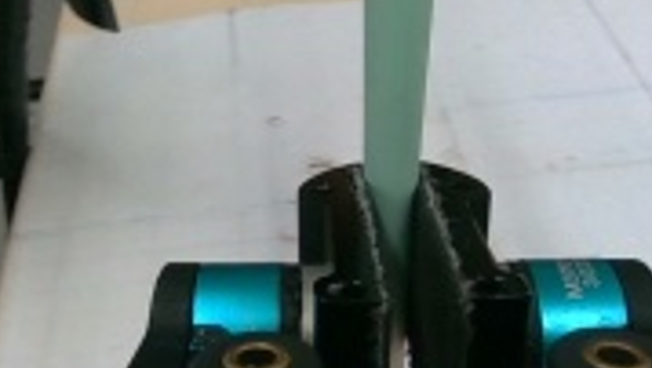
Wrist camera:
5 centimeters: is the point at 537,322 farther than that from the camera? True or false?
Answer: true
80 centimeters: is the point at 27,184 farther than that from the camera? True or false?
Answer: false
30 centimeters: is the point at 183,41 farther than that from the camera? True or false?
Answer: true
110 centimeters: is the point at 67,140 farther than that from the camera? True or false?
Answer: false
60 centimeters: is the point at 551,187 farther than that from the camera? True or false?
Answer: false
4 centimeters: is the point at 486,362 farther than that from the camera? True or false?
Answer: true
